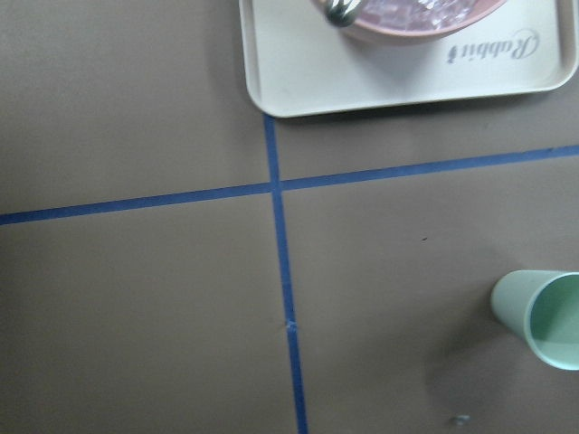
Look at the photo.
Please tell me the depth of the spot at pixel column 401, row 64 as seen from the camera. 415 millimetres
Checking: how far is the spot at pixel column 197, row 220 from my camera right now? 428 millimetres
Where along the depth axis is the spot at pixel column 205, row 381, counting from the camera? 435 millimetres
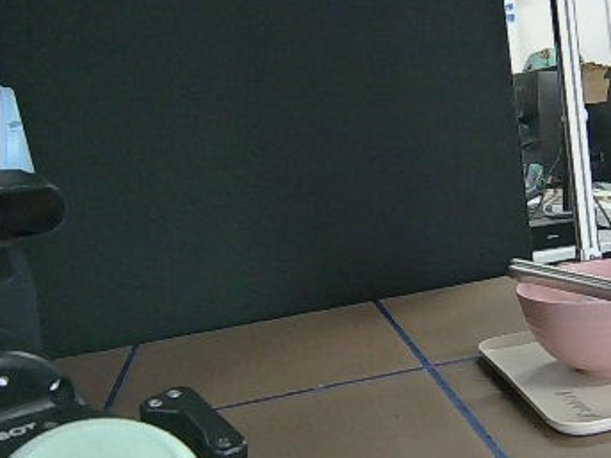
Please tell me the depth of the spot at pixel column 162, row 309 as seen from the camera. 1380 millimetres
Checking: how far is the spot at pixel column 41, row 113 from my camera right now? 1336 millimetres
Where along the depth axis is the spot at pixel column 61, row 164, counting from the camera? 1347 millimetres
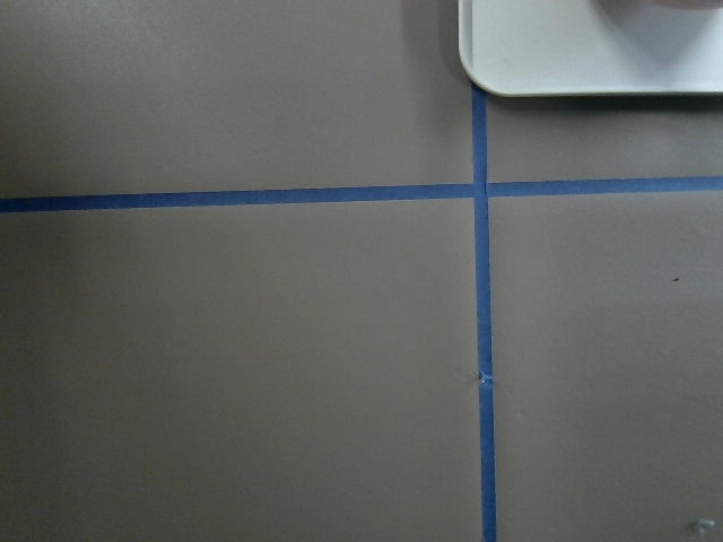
Please tell me the depth of the spot at pixel column 610, row 73 as seen from the camera. 359 millimetres
Checking: how far is the spot at pixel column 389, row 444 from my camera right now? 374 millimetres
Where along the depth axis is the spot at pixel column 508, row 521, counting from the camera? 376 millimetres
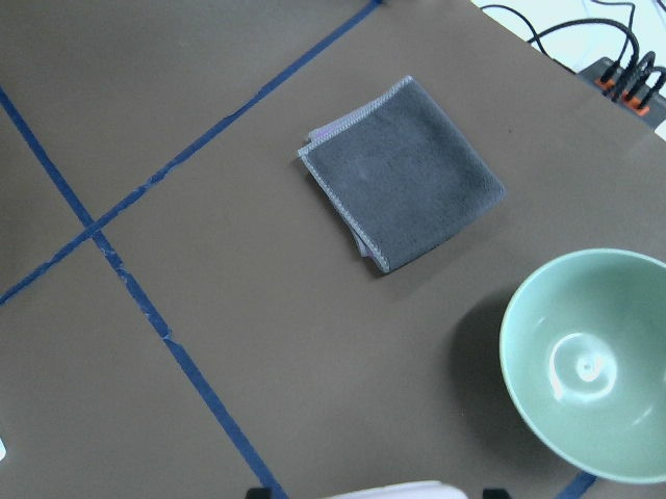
Please tell me the depth of the spot at pixel column 432, row 437 as seen from the camera. 331 millimetres
Checking: how far is the spot at pixel column 6, row 160 from my camera right now? 464 millimetres
Where along the depth axis is the spot at pixel column 248, row 274, counting from the camera? 391 millimetres
